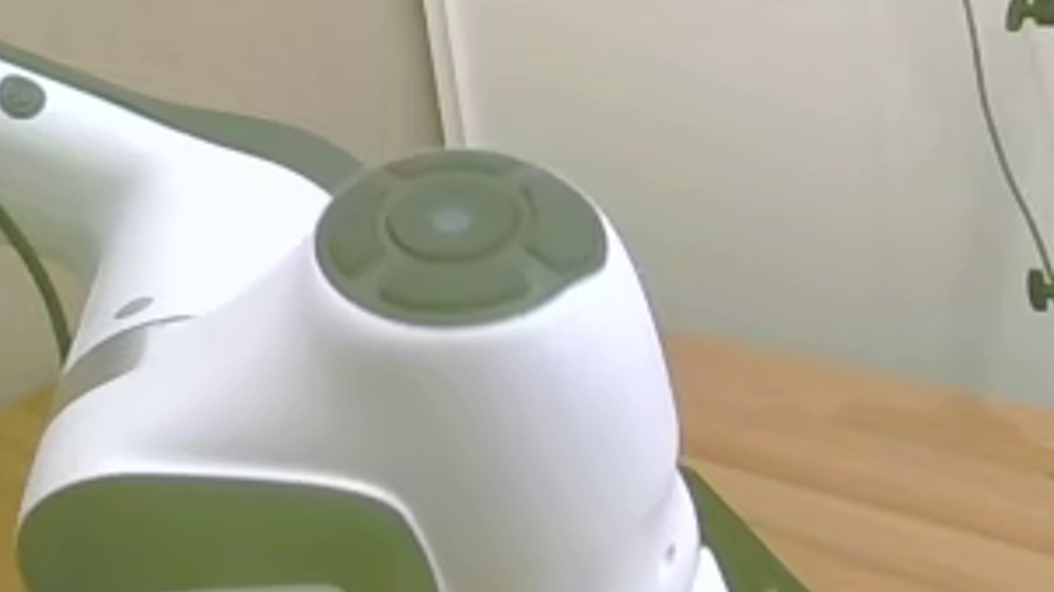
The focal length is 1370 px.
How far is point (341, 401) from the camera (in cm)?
32.7
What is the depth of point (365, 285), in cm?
31.9
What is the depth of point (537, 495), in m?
0.336
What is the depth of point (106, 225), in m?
0.428
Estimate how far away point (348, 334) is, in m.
0.321
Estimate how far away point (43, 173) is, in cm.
41.6
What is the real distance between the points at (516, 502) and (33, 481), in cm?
12.5
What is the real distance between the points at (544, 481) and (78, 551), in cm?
11.5
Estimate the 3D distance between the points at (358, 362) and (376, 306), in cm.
1.6
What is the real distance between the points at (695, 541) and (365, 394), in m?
0.124
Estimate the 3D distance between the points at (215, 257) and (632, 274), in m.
0.125
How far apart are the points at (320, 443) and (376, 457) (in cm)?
1.4
